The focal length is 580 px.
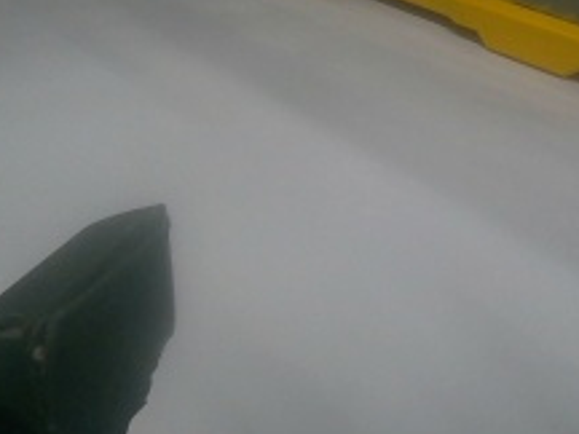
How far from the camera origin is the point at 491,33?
0.314 metres

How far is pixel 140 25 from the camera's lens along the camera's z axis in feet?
1.220

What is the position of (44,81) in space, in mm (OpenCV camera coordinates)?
(-130, -73, 328)

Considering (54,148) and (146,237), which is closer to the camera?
(146,237)

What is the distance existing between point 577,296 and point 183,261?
14.4 centimetres

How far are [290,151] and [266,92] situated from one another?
5.3cm

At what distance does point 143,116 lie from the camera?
0.973 ft

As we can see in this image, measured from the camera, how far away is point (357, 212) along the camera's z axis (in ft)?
0.771

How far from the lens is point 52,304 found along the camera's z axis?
0.068 meters

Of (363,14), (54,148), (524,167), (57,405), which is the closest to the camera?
(57,405)

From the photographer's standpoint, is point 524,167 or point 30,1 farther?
point 30,1

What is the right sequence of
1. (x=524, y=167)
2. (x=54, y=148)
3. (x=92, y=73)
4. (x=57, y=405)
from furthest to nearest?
(x=92, y=73) > (x=54, y=148) > (x=524, y=167) > (x=57, y=405)

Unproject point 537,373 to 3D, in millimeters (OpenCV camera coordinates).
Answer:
(78, 49, 176)

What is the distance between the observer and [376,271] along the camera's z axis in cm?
21.2

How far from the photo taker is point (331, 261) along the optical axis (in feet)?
0.714

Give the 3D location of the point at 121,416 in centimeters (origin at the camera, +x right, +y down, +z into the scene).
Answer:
(-2.1, 2.6, 7.9)

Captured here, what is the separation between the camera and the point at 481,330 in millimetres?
189

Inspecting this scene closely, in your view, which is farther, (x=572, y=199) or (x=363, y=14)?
(x=363, y=14)

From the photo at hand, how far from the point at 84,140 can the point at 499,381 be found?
21.3cm

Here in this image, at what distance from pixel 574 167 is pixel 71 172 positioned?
22.2 centimetres

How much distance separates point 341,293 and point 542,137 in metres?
0.129

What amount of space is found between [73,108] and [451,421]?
0.780 ft

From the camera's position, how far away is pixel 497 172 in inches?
9.63
